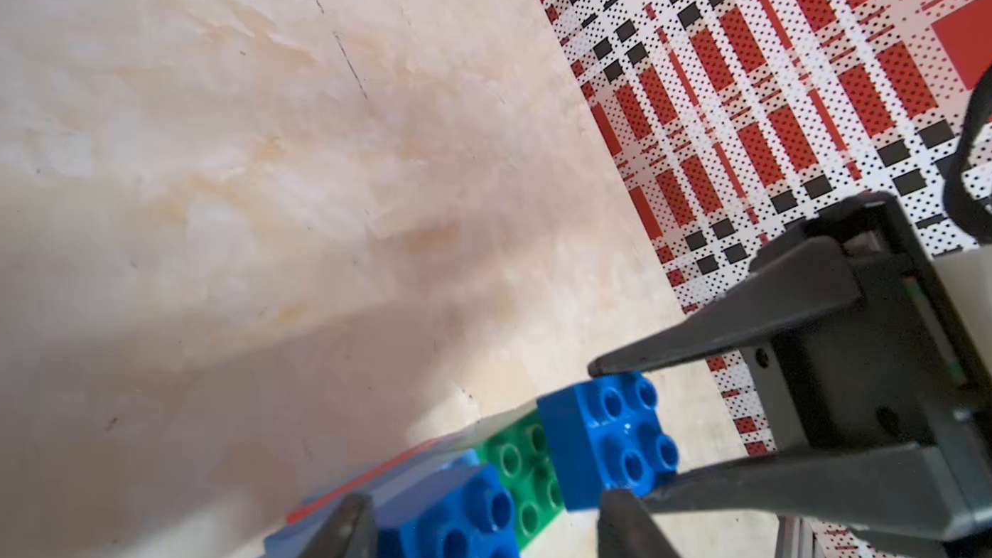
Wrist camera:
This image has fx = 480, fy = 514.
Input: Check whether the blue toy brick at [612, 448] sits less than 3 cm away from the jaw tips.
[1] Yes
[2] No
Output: [2] No
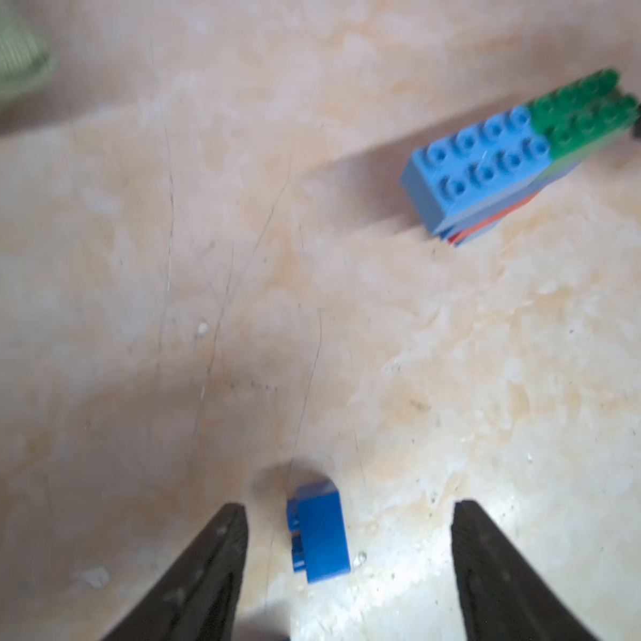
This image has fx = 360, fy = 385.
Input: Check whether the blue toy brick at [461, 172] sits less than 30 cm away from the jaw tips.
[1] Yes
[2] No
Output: [1] Yes
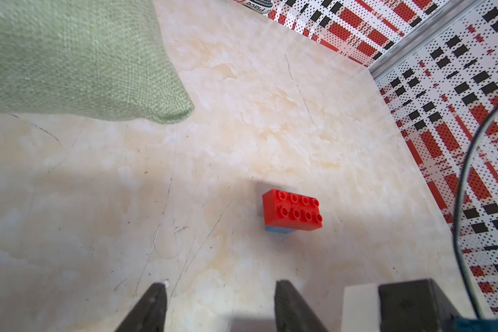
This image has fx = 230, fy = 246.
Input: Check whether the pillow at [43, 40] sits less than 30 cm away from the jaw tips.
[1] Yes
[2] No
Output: [1] Yes
